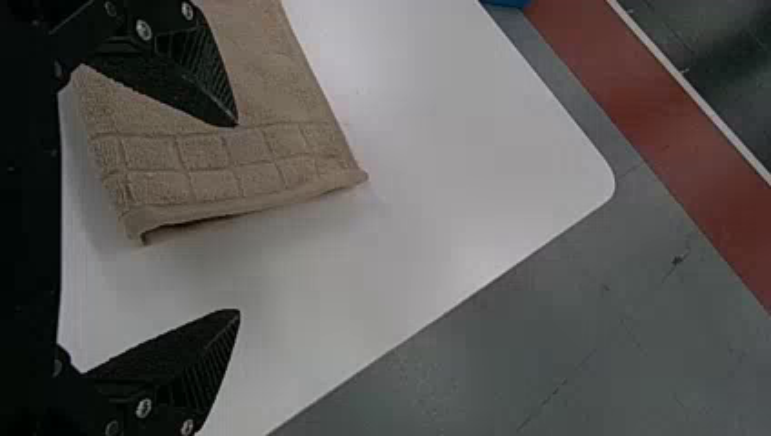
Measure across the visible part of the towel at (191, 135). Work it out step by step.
Physical span: about 17.4 cm
Opposite edges: (102, 180), (312, 75)
Span in pixels = sqrt((312 - 102)^2 + (180 - 75)^2) = 235 px
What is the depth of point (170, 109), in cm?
25.7
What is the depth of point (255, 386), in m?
0.23
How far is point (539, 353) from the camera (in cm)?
122.6
